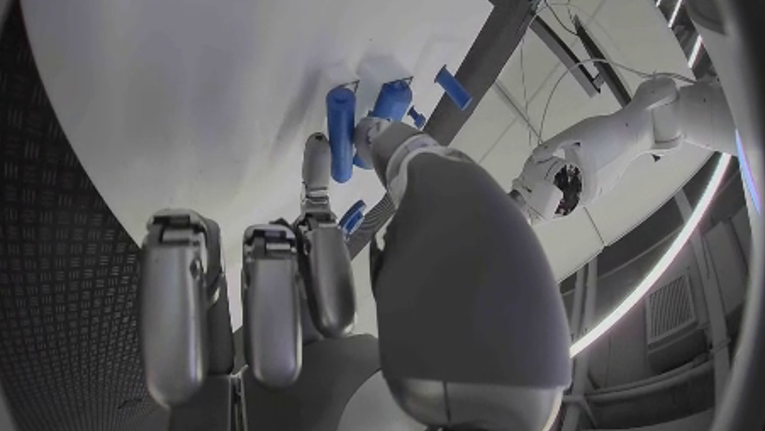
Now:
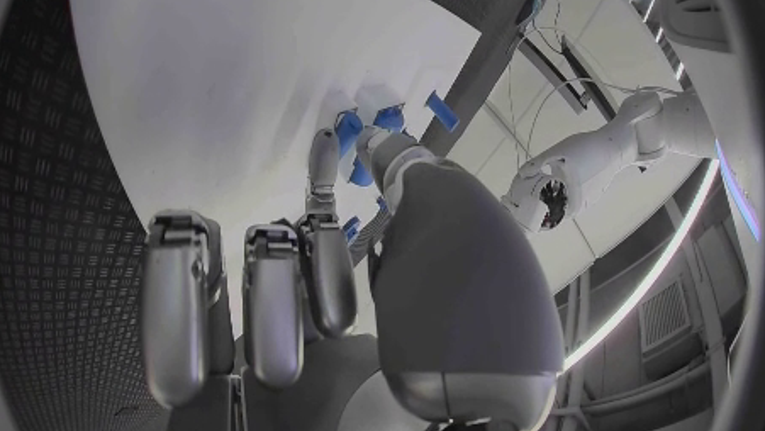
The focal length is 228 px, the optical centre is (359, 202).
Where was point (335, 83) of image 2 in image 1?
[332, 54]
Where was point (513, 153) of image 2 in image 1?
[523, 136]
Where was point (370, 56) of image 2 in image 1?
[373, 23]
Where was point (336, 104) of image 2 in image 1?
[336, 76]
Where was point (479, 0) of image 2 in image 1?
out of view
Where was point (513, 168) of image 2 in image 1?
[524, 152]
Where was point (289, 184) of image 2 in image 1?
[284, 168]
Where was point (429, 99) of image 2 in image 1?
[439, 74]
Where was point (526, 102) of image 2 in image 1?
[537, 83]
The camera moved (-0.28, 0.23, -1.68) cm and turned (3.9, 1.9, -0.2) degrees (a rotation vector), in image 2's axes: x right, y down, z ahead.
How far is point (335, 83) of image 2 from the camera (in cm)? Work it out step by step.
In image 1: (332, 54)
Lens distortion: too large to triangulate
Estimated depth ≈ 13.2 cm
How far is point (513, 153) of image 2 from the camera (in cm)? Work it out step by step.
In image 1: (523, 136)
Lens distortion: too large to triangulate
Estimated depth ≈ 119.5 cm
